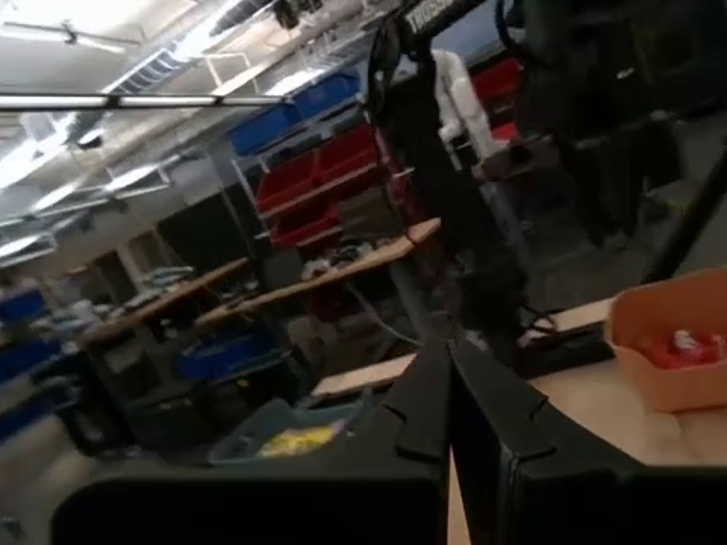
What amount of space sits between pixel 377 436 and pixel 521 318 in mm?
609

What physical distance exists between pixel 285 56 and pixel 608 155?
423.4 centimetres

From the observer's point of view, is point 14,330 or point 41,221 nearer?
point 14,330

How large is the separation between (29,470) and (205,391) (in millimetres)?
2215

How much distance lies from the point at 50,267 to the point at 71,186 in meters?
0.79

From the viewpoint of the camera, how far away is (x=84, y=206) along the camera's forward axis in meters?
4.71

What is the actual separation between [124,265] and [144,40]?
1.98m

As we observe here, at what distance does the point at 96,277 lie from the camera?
15.153ft

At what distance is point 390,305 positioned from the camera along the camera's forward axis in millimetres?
3121

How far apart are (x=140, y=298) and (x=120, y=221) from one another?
1.42 meters

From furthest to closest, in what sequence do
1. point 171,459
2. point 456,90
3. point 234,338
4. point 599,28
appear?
point 234,338 → point 171,459 → point 456,90 → point 599,28

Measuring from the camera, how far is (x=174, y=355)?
344.8 centimetres

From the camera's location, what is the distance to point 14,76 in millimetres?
3438

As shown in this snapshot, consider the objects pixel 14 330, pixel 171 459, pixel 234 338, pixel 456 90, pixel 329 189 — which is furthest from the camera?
pixel 14 330

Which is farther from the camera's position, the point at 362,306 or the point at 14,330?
the point at 14,330

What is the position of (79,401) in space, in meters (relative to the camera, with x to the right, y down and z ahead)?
(-2.043, 0.936, 3.643)

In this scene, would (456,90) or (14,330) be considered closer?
(456,90)

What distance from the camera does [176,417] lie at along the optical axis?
284.0cm

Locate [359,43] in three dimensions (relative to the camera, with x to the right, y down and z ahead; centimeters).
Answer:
(-2.5, -184.7, 395.7)

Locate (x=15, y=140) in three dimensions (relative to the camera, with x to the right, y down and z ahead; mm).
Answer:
(-2801, -1071, 4125)

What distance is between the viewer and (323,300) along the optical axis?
11.561ft

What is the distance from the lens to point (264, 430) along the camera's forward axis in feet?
2.30

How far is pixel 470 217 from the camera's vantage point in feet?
1.99
